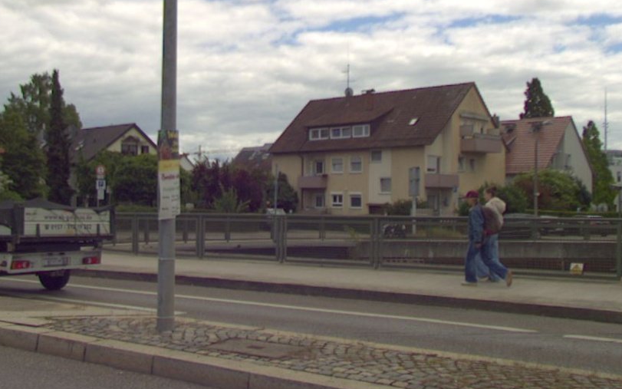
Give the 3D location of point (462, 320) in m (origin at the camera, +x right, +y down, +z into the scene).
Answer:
(2.02, 1.66, 10.81)

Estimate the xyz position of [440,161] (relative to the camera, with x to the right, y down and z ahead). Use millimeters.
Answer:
(9482, -2387, 58845)

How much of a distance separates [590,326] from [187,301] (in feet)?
19.3

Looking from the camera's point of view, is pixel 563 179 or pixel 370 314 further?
pixel 563 179

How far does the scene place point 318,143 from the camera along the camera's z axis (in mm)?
63779

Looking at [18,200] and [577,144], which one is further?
[577,144]

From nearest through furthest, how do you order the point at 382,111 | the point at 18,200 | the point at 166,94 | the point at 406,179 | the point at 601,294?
1. the point at 166,94
2. the point at 601,294
3. the point at 18,200
4. the point at 406,179
5. the point at 382,111

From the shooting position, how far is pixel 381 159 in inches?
2346

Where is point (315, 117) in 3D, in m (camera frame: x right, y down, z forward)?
(0.29, -6.58, 68.17)

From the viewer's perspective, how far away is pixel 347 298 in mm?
13114

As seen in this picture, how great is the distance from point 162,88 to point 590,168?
3160 inches

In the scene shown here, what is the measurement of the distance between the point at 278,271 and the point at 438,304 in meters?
4.59

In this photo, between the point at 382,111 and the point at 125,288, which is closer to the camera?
the point at 125,288

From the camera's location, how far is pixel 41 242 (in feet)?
35.5

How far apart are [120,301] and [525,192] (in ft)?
173

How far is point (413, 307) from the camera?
40.2 feet

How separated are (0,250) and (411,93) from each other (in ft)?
179

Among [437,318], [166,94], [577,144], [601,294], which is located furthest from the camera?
[577,144]

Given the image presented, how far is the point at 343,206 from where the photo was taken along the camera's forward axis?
61.9 m

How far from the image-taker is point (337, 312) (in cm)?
1124

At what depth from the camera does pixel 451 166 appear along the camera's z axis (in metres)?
58.5

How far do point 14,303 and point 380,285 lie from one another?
6702 mm

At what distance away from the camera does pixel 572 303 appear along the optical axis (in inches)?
460
